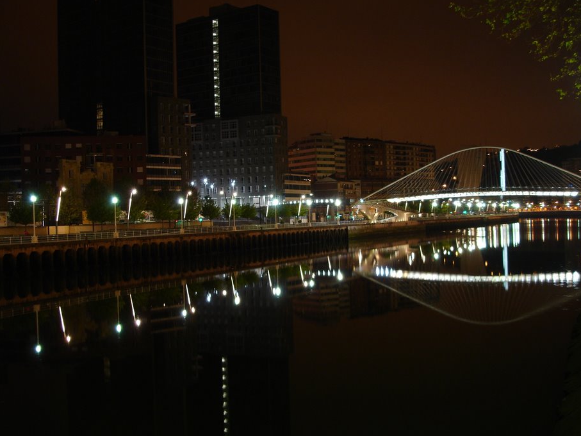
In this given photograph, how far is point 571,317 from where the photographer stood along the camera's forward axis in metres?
27.2

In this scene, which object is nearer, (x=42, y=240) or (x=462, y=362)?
(x=462, y=362)

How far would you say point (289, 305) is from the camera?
3341cm

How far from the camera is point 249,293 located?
37.7m

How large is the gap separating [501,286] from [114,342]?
25.5 metres

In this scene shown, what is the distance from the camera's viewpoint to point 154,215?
74838 mm

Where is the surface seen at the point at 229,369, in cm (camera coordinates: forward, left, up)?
(1998, 191, -471)

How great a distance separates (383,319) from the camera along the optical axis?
2903cm

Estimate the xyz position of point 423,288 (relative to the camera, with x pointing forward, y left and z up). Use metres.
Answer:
(40.11, -8.26, -4.39)

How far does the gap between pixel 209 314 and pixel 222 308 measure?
81.2 inches

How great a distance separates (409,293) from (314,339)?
1454 centimetres

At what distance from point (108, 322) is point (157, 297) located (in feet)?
24.8

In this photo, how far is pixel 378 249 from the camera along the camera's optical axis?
78.6m

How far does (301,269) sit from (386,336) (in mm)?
27899

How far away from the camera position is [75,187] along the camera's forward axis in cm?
7563

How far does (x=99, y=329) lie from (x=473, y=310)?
1723 centimetres

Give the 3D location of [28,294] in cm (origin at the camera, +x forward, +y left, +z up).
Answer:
(3600, 1480, -433)

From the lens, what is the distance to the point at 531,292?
3645 centimetres

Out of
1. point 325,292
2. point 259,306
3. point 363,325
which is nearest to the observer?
point 363,325

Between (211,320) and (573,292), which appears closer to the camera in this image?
(211,320)

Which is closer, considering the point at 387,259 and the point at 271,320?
the point at 271,320

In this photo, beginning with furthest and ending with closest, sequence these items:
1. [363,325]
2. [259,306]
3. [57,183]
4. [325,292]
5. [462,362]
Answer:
[57,183], [325,292], [259,306], [363,325], [462,362]

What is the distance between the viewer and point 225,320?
94.2ft
